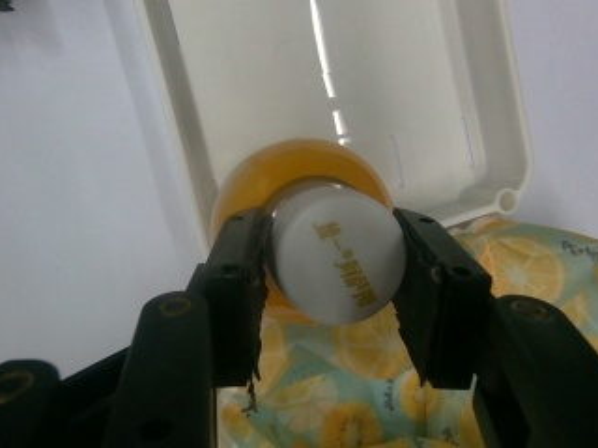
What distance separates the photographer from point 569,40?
29.5cm

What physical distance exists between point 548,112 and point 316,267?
0.940 ft

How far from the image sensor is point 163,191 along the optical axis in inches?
9.43

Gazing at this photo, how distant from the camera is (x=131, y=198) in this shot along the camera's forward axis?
0.236 meters

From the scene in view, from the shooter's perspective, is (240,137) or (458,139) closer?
(240,137)

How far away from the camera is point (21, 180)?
0.222 m

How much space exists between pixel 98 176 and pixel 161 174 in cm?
3.5

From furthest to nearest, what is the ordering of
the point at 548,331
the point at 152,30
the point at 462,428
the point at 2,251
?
the point at 462,428, the point at 2,251, the point at 152,30, the point at 548,331

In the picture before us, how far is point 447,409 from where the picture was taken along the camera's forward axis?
10.74 inches

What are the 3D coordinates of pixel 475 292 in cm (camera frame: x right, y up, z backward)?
(3.2, -1.2, -7.5)

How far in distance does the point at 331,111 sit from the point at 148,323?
0.705 feet

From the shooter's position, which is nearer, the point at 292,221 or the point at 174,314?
the point at 174,314

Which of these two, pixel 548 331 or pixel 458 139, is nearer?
pixel 548 331

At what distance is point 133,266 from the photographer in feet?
0.785

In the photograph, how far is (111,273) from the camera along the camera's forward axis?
23.7cm

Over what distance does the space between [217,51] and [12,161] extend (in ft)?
0.432

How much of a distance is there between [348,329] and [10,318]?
0.191 meters

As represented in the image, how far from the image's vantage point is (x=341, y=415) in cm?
26.9

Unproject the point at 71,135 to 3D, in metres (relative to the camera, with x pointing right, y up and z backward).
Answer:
(-0.129, 0.050, -0.226)

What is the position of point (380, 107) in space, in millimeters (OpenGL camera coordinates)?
(52, 75, -263)

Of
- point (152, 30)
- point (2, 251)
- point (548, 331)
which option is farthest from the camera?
point (2, 251)

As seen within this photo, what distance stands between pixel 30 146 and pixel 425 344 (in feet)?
0.769

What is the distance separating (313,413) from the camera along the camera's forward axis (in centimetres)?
26.4
